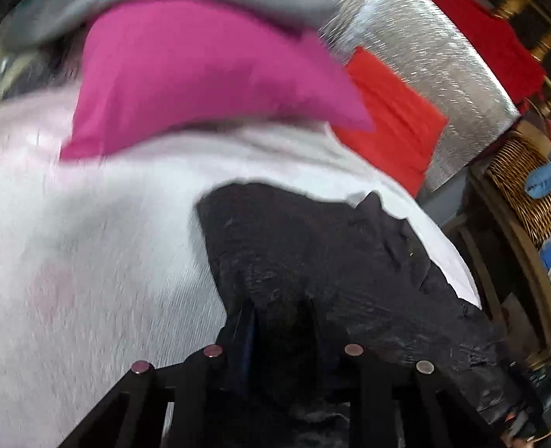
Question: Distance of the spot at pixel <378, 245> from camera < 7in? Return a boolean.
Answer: False

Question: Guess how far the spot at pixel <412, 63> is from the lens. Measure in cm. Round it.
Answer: 57cm.

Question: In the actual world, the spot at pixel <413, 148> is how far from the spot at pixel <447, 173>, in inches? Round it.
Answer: 12in.

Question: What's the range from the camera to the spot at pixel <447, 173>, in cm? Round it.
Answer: 77cm.

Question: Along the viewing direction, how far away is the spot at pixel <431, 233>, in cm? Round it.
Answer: 51cm.

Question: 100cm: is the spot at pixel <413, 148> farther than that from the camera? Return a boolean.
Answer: False

